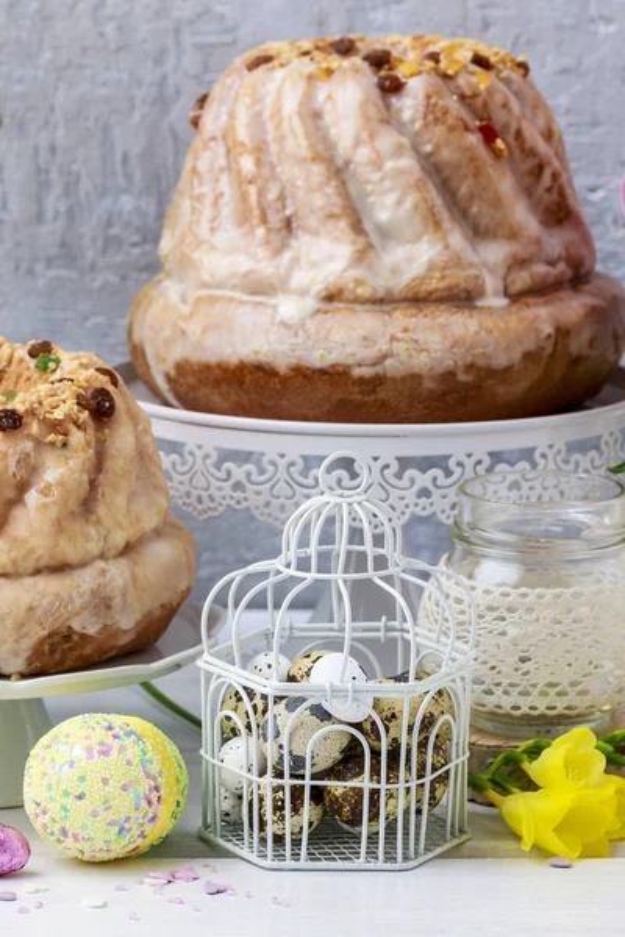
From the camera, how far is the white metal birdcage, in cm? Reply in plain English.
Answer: The camera sees the white metal birdcage at a depth of 61.8cm.
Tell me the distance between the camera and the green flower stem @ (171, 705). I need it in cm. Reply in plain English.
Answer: The green flower stem @ (171, 705) is at a depth of 76.6cm.
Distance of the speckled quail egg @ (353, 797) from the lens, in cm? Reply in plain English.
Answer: Looking through the camera, the speckled quail egg @ (353, 797) is about 62.6cm away.
